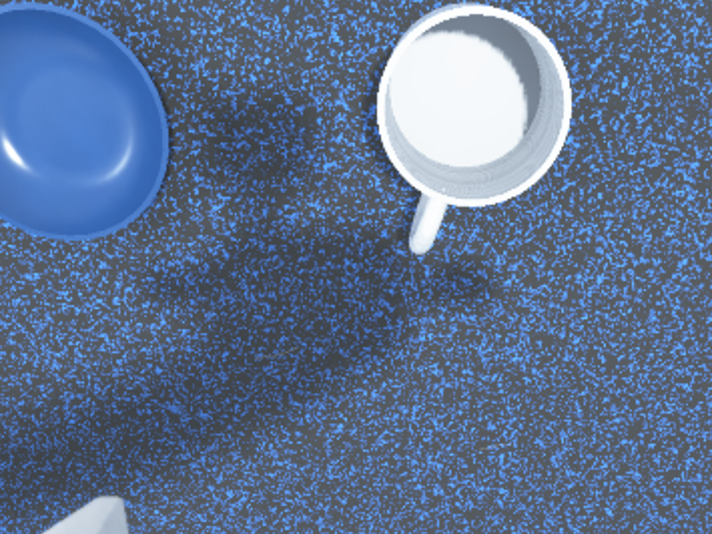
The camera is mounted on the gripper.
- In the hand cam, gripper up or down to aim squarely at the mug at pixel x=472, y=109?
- Up.
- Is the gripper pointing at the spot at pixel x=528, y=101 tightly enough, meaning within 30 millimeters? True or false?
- False.
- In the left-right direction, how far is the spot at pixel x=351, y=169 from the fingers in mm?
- Left by 40 millimeters.
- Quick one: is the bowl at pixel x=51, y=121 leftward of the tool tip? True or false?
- True.
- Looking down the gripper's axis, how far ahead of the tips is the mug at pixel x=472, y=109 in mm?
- ~334 millimeters.
